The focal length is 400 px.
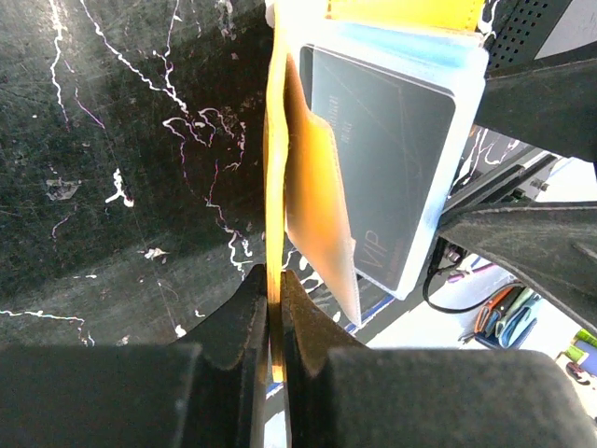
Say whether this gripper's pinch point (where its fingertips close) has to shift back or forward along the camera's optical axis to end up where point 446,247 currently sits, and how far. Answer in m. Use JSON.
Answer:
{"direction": "forward", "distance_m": 0.238}

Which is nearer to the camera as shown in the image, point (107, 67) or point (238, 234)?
point (107, 67)

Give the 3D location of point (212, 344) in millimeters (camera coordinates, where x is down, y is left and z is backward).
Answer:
(24, 17, -78)

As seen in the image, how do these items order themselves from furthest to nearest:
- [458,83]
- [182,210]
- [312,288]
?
[312,288]
[182,210]
[458,83]

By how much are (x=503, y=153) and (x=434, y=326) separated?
293 millimetres

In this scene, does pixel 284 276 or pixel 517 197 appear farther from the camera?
pixel 517 197

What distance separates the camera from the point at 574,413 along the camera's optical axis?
0.032 m

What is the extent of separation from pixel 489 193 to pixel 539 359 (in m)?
0.390

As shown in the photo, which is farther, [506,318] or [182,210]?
[506,318]

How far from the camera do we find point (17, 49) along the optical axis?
9.3 cm

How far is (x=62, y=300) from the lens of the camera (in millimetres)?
141

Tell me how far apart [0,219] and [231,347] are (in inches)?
3.34

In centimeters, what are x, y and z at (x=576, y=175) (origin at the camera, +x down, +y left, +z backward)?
(-6.4, -36.4, -54.2)

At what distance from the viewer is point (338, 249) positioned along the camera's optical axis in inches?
4.63

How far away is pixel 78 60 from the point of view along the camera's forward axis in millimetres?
103

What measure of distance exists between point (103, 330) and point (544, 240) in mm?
164

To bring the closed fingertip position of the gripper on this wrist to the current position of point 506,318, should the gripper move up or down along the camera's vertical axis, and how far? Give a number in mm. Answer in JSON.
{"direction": "down", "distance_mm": 152}

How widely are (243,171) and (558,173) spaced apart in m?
0.466

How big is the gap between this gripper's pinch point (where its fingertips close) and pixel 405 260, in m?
0.049

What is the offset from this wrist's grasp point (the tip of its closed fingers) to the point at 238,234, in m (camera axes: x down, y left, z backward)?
(-0.014, 0.019, -0.036)

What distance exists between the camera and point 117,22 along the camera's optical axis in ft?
0.341

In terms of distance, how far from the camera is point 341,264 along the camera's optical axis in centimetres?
12.2

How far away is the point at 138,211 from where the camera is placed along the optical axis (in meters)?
0.142

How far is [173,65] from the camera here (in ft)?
0.396

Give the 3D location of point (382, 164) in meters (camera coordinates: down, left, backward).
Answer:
(-0.019, -0.027, -0.132)

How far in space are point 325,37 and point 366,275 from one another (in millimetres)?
92

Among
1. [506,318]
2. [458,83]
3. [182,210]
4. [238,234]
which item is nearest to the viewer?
[458,83]
